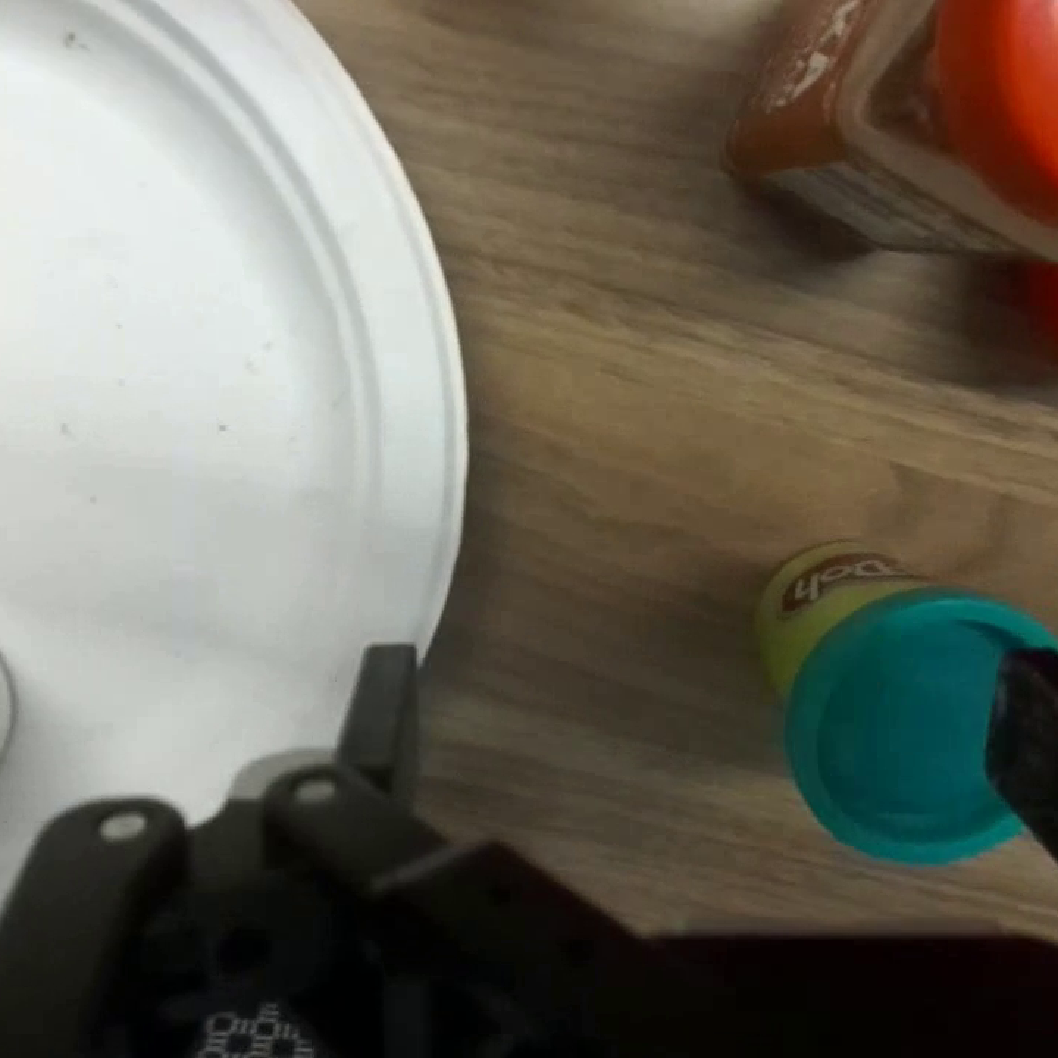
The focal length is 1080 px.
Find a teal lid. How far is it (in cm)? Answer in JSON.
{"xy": [895, 681], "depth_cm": 18.2}
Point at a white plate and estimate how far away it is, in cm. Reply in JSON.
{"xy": [93, 365], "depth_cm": 21.7}
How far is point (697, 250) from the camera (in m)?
0.215
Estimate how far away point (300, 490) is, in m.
0.223
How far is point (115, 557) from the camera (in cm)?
22.8
